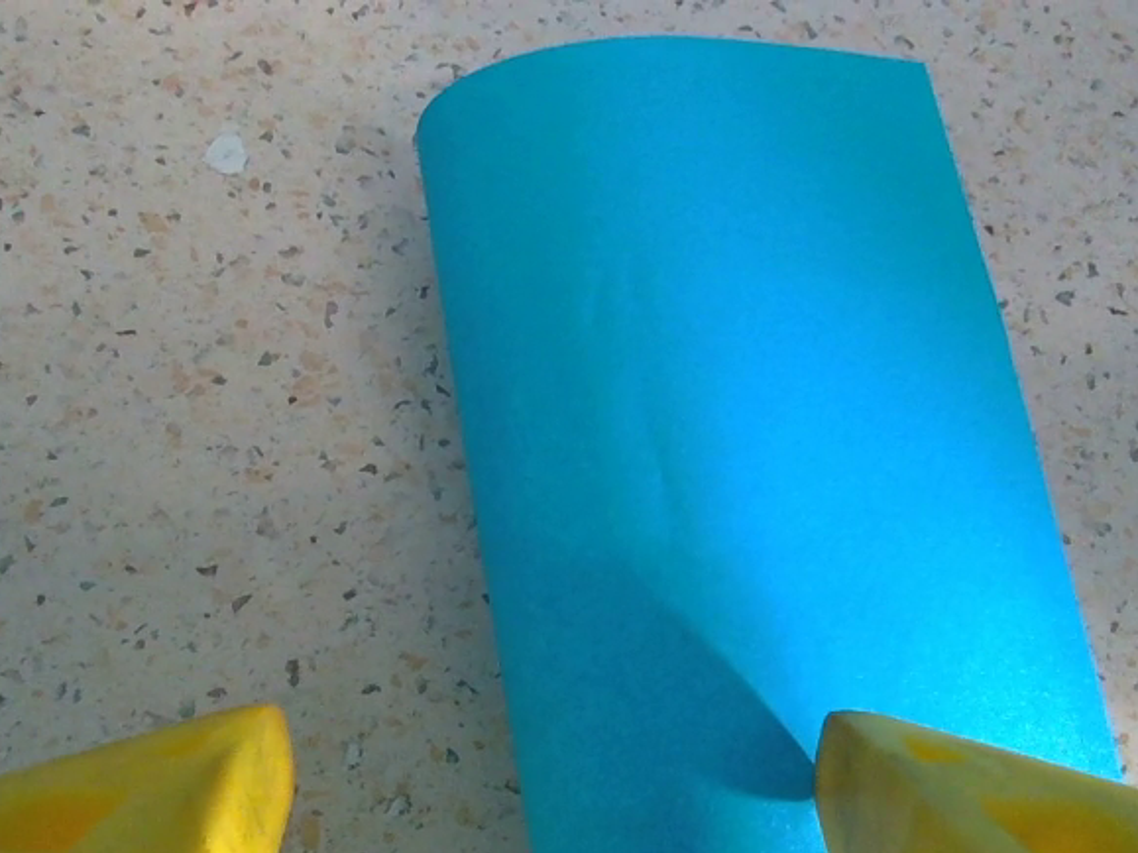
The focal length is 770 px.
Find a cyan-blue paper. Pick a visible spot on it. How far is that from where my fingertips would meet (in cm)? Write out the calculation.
Where the fingertips would meet: at (550, 751), depth ≈ 9.3 cm
Cyan-blue paper: at (765, 511), depth ≈ 9.8 cm
Ahead = object depth - fingertip depth = 9.8 - 9.3 = 0.5 cm
Right of the fingertips ≈ 2.8 cm
Down from the fingertips ≈ -2.9 cm
Distance = √(ahead² + right² + down²) = √(0.5² + 2.8² + (-2.9)²) = 4.1 cm
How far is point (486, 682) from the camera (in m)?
0.128
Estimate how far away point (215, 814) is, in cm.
7.6
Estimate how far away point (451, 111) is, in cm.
11.2
